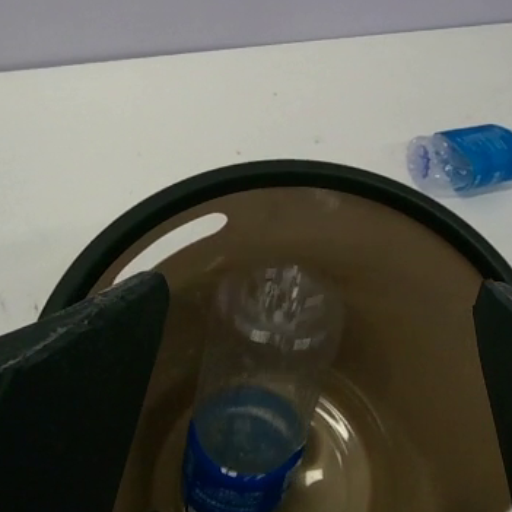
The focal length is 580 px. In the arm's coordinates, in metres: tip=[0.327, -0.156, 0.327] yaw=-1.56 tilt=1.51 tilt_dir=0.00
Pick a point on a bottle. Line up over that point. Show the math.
Bottle: pixel (452, 162)
Spot straight below the gripper: (242, 506)
Offset right in the image ~ 0.169 m
Offset up in the image ~ 0.307 m
Image right, in the arm's axes = (cos(yaw), sin(yaw)) = (cos(-1.56), sin(-1.56)) = (0.011, -1.000)
Image up, in the arm's axes = (-sin(yaw), cos(yaw)) = (1.000, 0.011)
Move = offset right * image right + offset up * image up = 0.169 * (0.011, -1.000) + 0.307 * (1.000, 0.011) = (0.309, -0.166) m
Goal = tip + move = (0.327, -0.156) + (0.309, -0.166) = (0.636, -0.322) m
Length of the move = sqrt(0.309**2 + (-0.166)**2) = 0.351 m
Lined up already (within 0.02 m)? 0.351 >= 0.02, so no
